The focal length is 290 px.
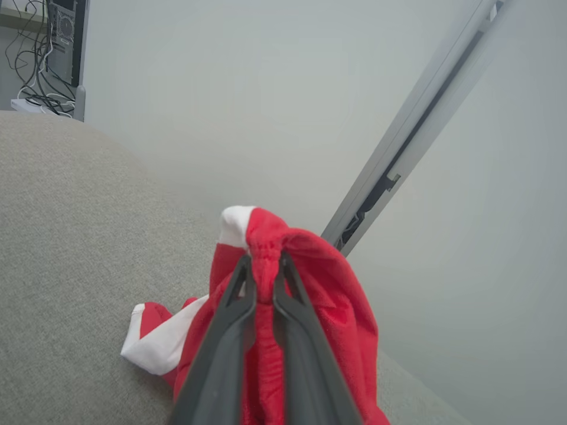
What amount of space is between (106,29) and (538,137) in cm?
107.7

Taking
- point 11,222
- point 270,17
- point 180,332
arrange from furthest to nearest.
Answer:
point 270,17, point 11,222, point 180,332

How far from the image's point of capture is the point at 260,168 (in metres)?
0.68

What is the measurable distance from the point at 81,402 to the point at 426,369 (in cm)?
62.3

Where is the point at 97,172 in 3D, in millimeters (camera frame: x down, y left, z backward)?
(-55, 253, -383)

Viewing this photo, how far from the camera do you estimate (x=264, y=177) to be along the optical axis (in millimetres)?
682

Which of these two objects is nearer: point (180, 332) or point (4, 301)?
point (180, 332)

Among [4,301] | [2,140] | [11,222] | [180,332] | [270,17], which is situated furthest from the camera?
[270,17]

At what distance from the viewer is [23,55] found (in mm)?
1500

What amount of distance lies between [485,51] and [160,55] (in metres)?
0.71

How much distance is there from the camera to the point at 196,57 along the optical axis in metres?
0.71

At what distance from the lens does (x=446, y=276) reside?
0.54 metres

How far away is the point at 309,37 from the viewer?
571mm

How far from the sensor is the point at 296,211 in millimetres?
657

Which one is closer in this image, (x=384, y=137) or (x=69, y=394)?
(x=69, y=394)

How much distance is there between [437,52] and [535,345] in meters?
0.50

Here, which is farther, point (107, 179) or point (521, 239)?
point (521, 239)

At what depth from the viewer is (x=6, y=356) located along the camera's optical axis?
0.16 metres

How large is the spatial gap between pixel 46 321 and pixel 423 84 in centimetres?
57.3

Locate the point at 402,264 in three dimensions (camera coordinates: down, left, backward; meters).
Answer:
(0.101, -0.227, -0.576)

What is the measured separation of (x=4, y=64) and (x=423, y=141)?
193.5 cm

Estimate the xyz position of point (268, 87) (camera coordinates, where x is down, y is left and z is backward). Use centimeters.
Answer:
(-26.0, 3.4, -63.3)

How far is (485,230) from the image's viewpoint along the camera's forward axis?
497 mm
